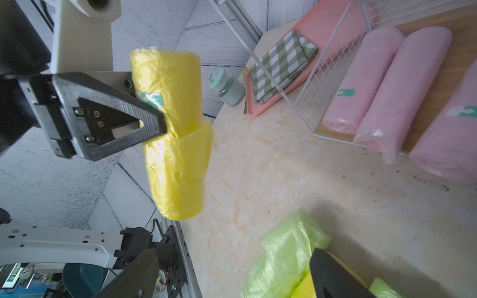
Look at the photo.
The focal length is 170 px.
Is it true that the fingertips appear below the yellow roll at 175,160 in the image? yes
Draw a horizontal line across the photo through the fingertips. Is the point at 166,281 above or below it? below
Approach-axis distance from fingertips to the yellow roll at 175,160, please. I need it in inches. 2.2 in
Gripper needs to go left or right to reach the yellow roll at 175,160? left
